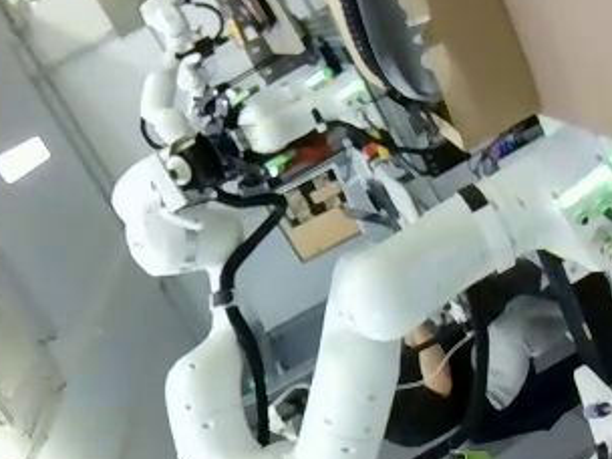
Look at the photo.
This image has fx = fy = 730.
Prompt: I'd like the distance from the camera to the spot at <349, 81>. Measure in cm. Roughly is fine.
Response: 248 centimetres.

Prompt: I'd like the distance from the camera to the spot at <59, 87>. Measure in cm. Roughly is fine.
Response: 573 centimetres.

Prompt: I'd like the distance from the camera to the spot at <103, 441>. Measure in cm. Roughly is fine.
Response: 348 centimetres.

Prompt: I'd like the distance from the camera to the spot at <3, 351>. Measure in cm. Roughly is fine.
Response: 291 centimetres.

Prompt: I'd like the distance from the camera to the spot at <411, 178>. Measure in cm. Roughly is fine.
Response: 271 centimetres.

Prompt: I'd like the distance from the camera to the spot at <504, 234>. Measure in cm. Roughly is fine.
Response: 90 centimetres.

